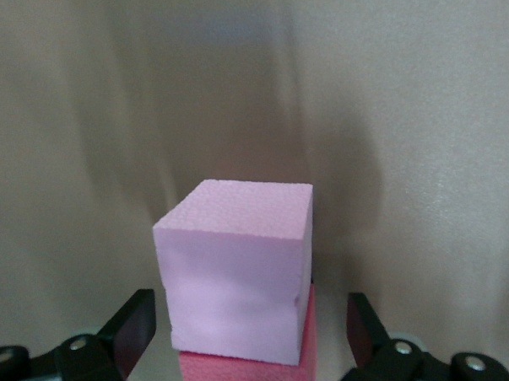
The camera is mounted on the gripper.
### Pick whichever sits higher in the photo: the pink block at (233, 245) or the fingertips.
The pink block at (233, 245)

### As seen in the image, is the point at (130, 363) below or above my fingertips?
Below

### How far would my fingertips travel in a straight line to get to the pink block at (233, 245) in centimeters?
Around 5.8 centimeters

